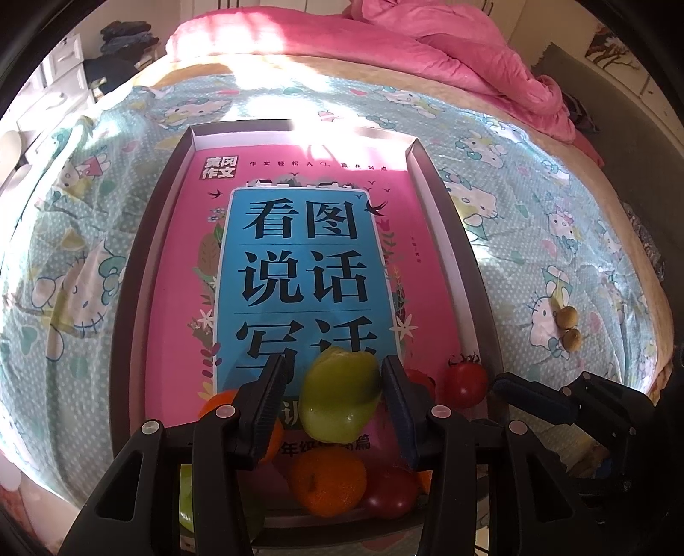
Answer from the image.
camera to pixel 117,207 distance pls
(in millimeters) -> ~159 mm.
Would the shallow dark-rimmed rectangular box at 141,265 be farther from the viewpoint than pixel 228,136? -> No.
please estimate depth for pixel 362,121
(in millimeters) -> ~286 mm.
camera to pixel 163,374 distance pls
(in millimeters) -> ~125 mm.
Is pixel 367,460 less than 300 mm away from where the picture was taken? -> Yes.
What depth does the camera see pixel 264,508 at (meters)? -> ~0.106 m.
